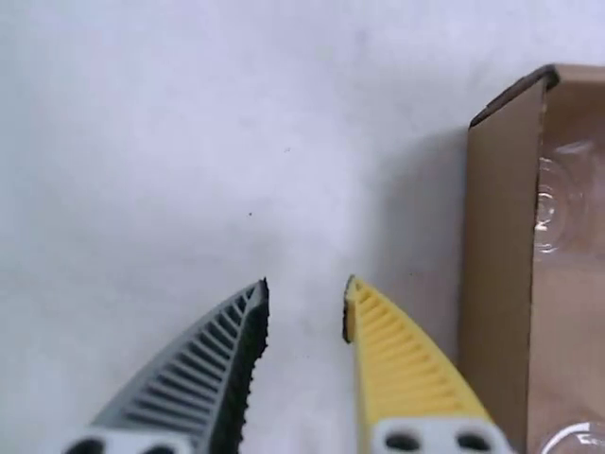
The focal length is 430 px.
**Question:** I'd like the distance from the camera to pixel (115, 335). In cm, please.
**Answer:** Approximately 14.4 cm.

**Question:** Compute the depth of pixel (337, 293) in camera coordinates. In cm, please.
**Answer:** Approximately 14.8 cm.

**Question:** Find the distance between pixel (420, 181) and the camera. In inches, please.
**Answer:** Approximately 5.9 in.

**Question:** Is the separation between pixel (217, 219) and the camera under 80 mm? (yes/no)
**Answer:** No.

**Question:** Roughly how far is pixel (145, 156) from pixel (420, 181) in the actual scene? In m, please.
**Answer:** Approximately 0.094 m.

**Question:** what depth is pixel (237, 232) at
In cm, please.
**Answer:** Approximately 14.6 cm.

